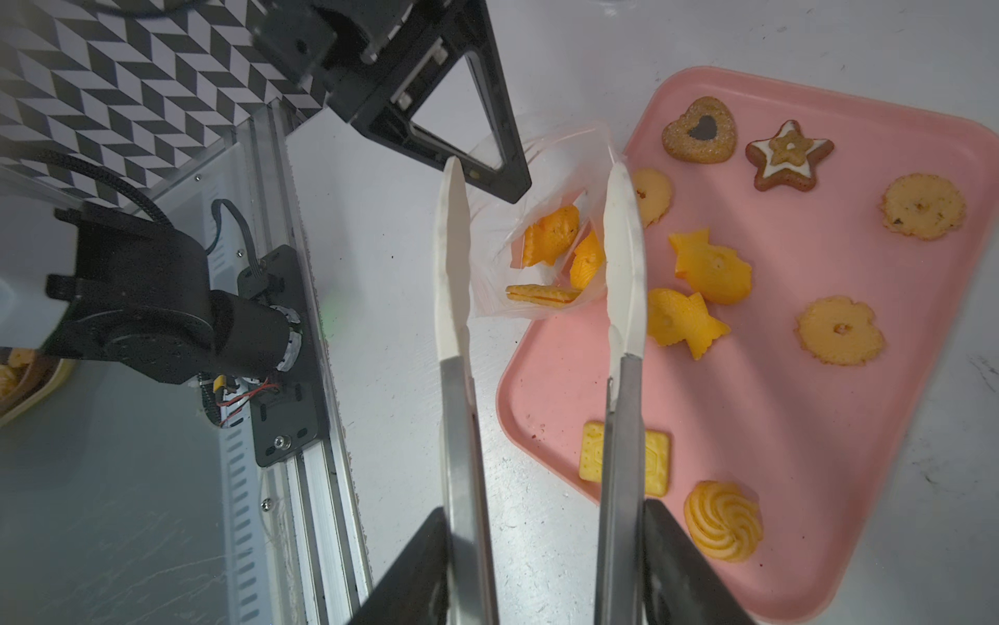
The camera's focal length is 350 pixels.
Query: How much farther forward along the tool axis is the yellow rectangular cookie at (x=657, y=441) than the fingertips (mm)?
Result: 105 mm.
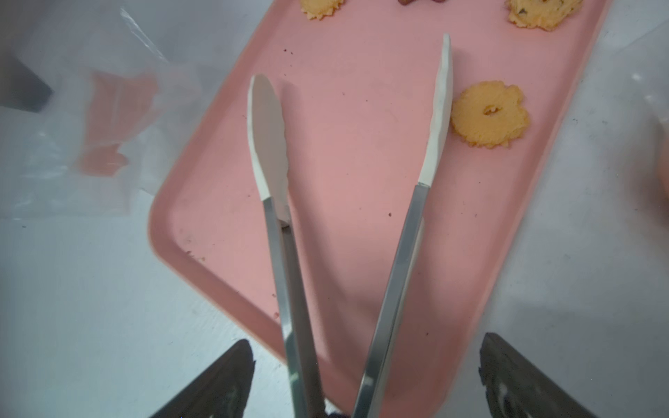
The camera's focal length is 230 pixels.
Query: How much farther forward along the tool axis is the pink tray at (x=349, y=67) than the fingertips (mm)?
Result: 143 mm.
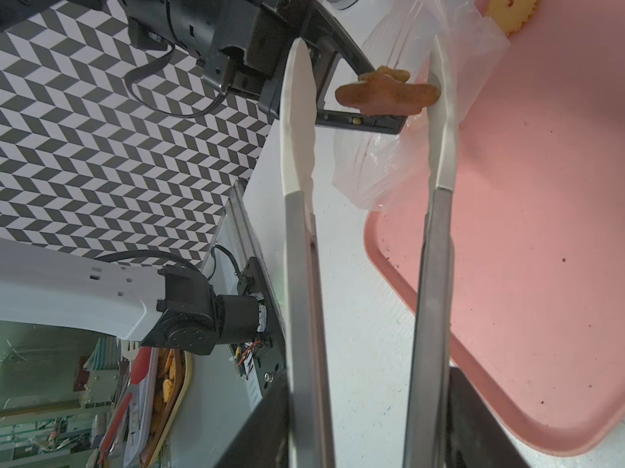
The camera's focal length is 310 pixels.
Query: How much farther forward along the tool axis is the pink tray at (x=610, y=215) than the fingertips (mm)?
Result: 89 mm.
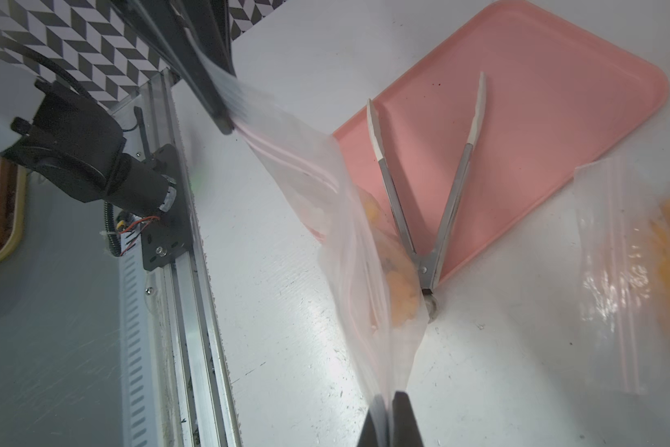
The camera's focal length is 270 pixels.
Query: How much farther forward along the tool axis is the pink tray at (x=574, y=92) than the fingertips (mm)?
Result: 261 mm.
